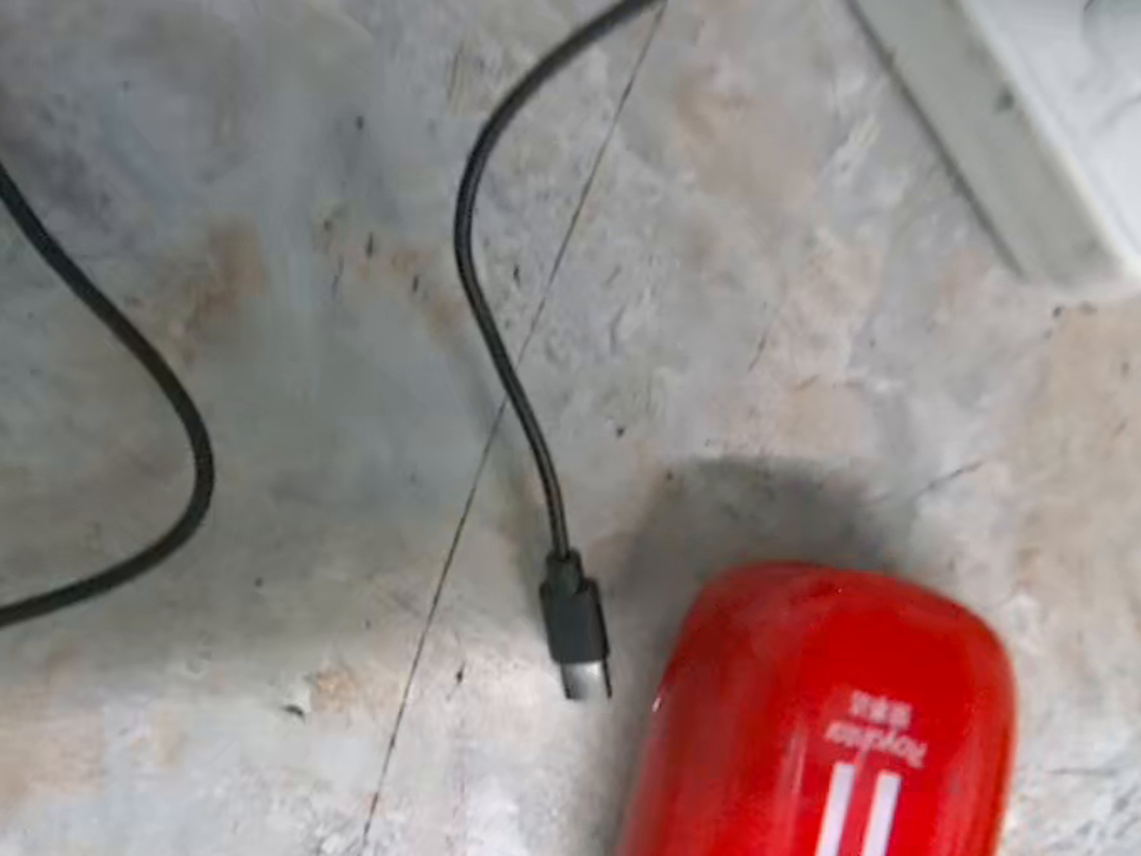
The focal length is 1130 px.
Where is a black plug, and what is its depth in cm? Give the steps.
Position in the image: (571, 598)
Endpoints: (563, 553), (588, 700)
Apparent span = √((588 - 563)² + (700 - 553)²) = 149 px
Real span ≈ 2.3 cm
Depth = focal length × real span / apparent span = 1130 × 2.3 / 149 = 17.4 cm
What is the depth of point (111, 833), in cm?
17.7
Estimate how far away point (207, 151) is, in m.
0.171
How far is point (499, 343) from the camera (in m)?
0.178
